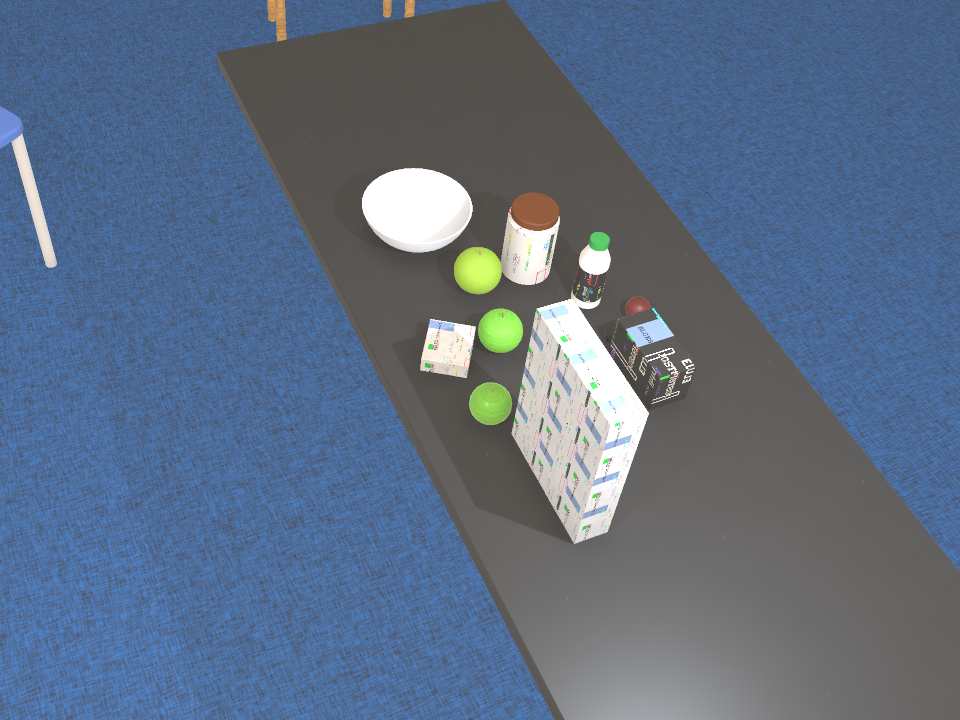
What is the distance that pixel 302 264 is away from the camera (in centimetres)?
305.3

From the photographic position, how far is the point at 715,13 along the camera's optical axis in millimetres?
4023

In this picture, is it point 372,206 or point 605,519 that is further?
point 372,206

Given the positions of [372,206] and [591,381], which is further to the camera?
[372,206]

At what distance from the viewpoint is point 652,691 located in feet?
4.644

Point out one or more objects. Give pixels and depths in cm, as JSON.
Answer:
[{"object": "ball", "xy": [636, 305], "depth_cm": 178.5}]

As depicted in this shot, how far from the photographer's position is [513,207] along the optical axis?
1.756 meters

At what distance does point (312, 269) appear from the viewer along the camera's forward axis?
9.989ft

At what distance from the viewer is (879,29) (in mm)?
4059

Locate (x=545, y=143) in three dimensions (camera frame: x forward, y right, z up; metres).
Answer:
(2.075, 0.119, 0.395)

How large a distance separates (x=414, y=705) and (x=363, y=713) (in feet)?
0.340

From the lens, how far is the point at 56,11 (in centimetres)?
366.2

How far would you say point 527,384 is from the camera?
1.538m

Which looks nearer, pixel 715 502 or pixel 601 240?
pixel 715 502

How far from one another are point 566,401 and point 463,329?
0.341 metres

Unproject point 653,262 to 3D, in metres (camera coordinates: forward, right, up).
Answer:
(1.904, 0.290, 0.163)

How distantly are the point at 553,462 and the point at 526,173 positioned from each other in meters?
0.677

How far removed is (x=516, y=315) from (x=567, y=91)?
2.124 ft
